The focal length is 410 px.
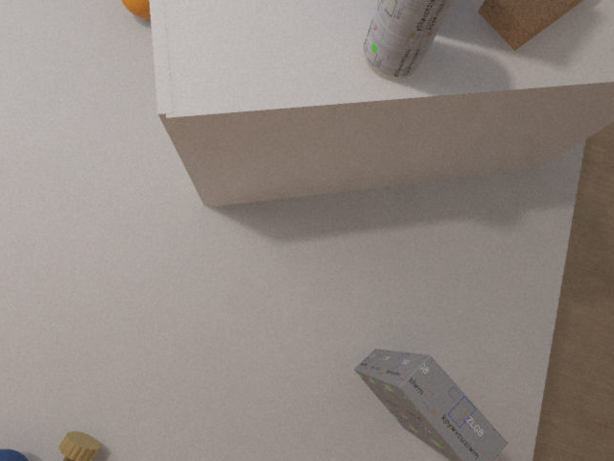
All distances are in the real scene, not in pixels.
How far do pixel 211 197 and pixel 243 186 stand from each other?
1.87 inches

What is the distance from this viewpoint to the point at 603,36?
1.273 ft

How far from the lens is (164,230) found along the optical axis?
537 mm

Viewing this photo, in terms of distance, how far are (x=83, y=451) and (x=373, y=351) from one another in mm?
337

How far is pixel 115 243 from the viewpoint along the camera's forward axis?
20.78 inches

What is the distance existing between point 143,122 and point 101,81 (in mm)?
86

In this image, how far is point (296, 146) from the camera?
0.411m

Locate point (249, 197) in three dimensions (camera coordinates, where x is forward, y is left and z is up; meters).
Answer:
(0.537, 0.075, 0.043)

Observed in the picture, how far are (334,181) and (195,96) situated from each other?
233 millimetres

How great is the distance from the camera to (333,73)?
35.0 cm

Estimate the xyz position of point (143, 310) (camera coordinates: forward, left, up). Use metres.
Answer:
(0.510, 0.201, -0.098)

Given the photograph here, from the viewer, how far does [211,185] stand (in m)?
0.478

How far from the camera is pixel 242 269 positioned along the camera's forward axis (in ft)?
1.750

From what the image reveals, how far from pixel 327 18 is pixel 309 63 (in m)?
0.050

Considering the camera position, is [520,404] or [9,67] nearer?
[520,404]

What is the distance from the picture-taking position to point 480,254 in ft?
1.863

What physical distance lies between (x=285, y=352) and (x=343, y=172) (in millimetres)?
235

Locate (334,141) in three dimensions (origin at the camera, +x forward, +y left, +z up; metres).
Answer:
(0.413, -0.027, 0.089)

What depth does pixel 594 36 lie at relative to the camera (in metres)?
0.387
